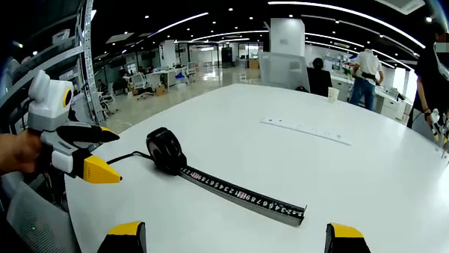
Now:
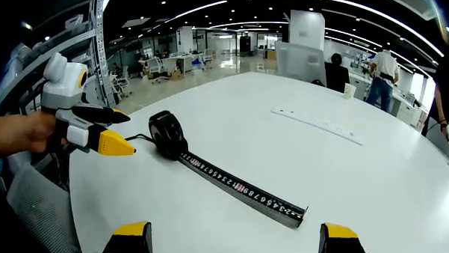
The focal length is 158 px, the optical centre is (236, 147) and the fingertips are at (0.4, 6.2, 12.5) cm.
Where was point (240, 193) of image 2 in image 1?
[243, 200]
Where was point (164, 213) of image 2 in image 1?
[165, 226]
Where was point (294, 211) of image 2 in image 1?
[295, 211]
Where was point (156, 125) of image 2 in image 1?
[155, 142]
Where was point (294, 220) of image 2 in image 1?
[296, 218]
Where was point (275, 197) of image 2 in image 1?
[276, 200]
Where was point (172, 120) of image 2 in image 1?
[170, 136]
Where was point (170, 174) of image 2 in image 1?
[171, 188]
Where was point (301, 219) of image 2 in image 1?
[302, 217]
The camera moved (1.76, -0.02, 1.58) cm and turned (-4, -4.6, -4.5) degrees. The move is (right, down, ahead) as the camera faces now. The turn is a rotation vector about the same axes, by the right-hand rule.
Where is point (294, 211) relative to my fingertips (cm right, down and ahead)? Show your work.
Match in image 1: (295, 211)
Lens distortion: too large to triangulate
Depth by eye ~ 18.8 cm
Right of the camera ~ 7.8 cm
Down from the camera ~ 8.6 cm
Offset = (right, down, depth) - fingertips = (7.8, 8.6, 18.8) - (0.4, 6.2, 12.5) = (7.4, 2.4, 6.3) cm
Between the fingers? no
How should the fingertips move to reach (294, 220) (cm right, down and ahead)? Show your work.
Match in image 1: (296, 218)
Lens distortion: too large to triangulate
Depth by eye ~ 17.9 cm
Right of the camera ~ 7.5 cm
Down from the camera ~ 9.5 cm
Offset = (right, down, depth) - fingertips = (7.5, 9.5, 17.9) - (0.4, 6.2, 12.5) = (7.1, 3.3, 5.4) cm
Between the fingers? no
